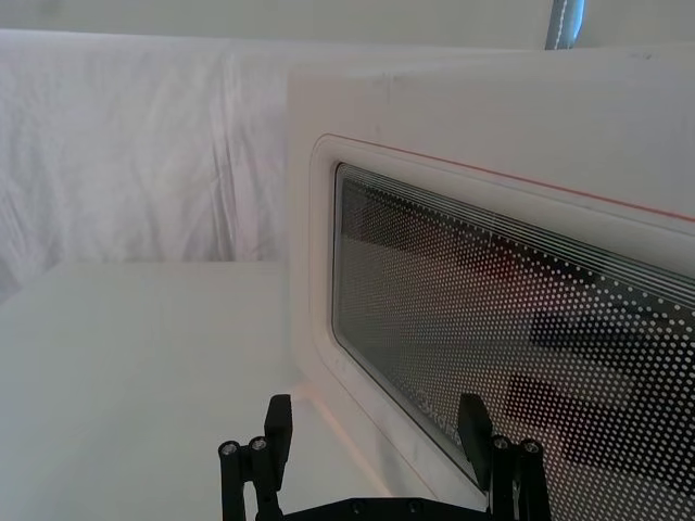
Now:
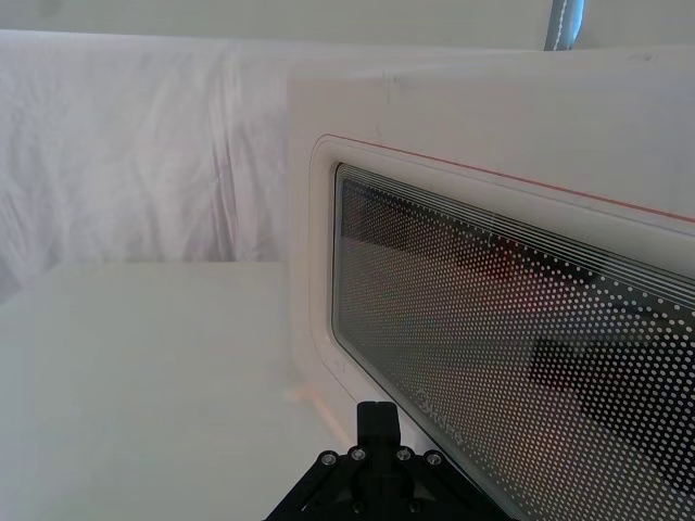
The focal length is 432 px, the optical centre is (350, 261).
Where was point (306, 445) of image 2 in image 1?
[306, 446]
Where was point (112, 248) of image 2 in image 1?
[112, 247]
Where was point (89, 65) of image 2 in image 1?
[89, 65]
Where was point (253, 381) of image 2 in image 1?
[253, 382]
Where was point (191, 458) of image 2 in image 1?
[191, 459]
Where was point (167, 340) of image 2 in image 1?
[167, 340]
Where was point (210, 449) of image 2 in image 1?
[209, 451]
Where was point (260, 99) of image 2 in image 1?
[260, 99]
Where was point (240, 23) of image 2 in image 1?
[240, 23]
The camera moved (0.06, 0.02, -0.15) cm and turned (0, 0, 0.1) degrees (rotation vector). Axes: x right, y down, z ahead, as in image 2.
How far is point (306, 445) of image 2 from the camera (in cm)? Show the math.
In image 1: (306, 446)
Lens distortion: small
Without the rotation = (306, 446) rotated by (0, 0, -0.1) degrees = (306, 446)
Parallax in y = 446 - 445 = 1 px, too small to triangulate
Depth by eye ~ 31.7 cm
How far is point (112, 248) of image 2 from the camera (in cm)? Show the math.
In image 1: (112, 247)
Lens distortion: small
Without the rotation = (112, 247) rotated by (0, 0, -0.1) degrees = (112, 247)
Parallax in y = 247 - 248 = -1 px, too small to triangulate
Depth by eye ~ 67.8 cm
